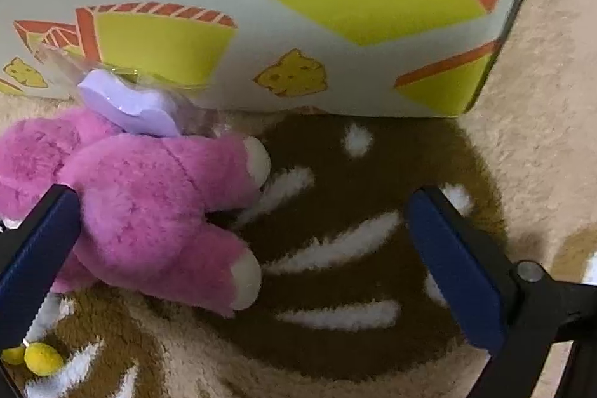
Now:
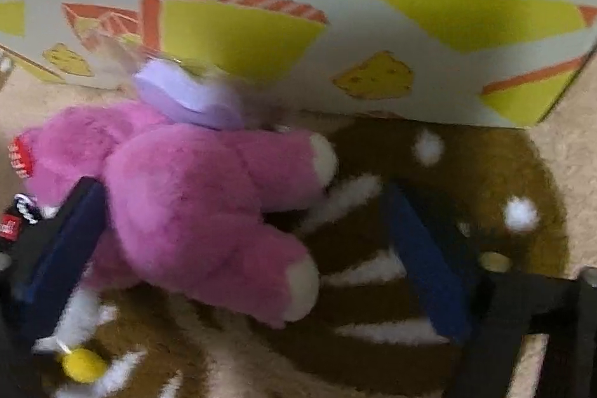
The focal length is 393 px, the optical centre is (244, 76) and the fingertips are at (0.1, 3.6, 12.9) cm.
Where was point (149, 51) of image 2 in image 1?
[91, 62]
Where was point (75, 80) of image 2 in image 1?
[33, 92]
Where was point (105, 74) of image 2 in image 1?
[57, 85]
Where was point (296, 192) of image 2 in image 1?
[234, 193]
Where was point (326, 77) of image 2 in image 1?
[248, 77]
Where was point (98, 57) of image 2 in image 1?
[48, 69]
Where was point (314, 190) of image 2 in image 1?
[251, 190]
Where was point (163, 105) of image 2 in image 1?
[108, 113]
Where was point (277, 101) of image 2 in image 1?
[209, 103]
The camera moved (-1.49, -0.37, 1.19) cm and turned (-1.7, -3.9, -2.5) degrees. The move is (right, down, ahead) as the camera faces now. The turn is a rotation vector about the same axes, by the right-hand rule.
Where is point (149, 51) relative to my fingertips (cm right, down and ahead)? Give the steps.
In image 1: (91, 62)
Lens distortion: too large to triangulate
Estimated depth ≈ 13.1 cm
Right of the camera = (x - centre x) · depth / focal length = (149 - 244) · 13.1 / 393 = -3.2 cm
Down from the camera = (y - centre y) · depth / focal length = (51 - 76) · 13.1 / 393 = -0.8 cm
Offset = (right, down, depth) - fingertips = (-3.2, -0.8, 13.1) - (0.1, 3.6, 12.9) = (-3.3, -4.4, 0.2) cm
Between the fingers? no
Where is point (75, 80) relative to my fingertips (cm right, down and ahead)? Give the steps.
In image 1: (33, 92)
Lens distortion: too large to triangulate
Estimated depth ≈ 18.0 cm
Right of the camera ≈ -8.3 cm
Down from the camera ≈ 0.2 cm
Offset = (right, down, depth) - fingertips = (-8.3, 0.2, 18.0) - (0.1, 3.6, 12.9) = (-8.4, -3.4, 5.1) cm
Between the fingers? no
